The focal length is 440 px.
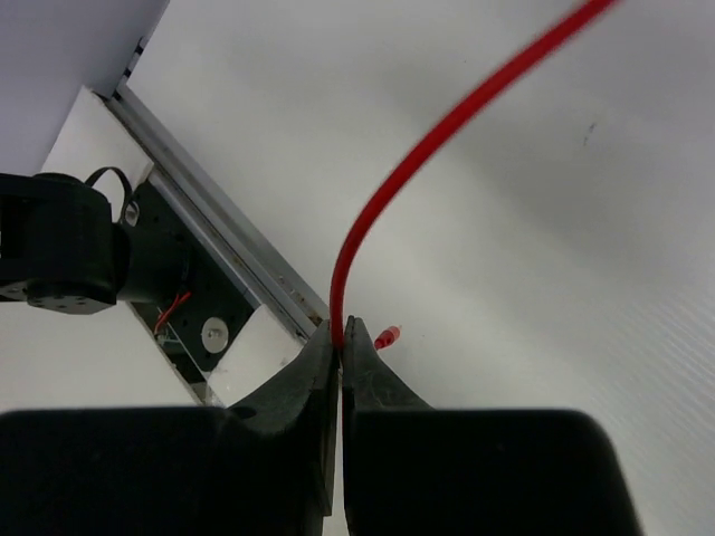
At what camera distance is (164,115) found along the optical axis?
0.43m

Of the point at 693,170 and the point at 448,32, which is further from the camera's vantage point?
the point at 448,32

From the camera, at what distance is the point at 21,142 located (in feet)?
1.65

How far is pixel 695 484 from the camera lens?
0.671ft

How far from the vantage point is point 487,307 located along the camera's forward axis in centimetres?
26.0

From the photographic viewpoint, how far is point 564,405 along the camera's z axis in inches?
9.25

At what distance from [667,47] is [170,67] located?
0.42 meters

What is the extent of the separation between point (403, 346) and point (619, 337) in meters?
0.12

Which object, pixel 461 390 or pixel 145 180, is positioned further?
pixel 145 180

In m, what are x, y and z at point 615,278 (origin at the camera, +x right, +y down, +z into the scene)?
(0.133, 0.004, 0.229)

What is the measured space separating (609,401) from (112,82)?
0.58 metres

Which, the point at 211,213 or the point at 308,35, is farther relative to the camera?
the point at 211,213

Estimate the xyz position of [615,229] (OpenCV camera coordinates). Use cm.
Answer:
(13.5, -2.2, 23.1)

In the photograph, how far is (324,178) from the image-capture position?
0.33 meters

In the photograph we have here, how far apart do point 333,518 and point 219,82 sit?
41.0 centimetres

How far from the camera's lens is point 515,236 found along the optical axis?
0.841 feet

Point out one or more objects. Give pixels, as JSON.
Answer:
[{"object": "cable", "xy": [447, 122]}]

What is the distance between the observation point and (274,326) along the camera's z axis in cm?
33.3
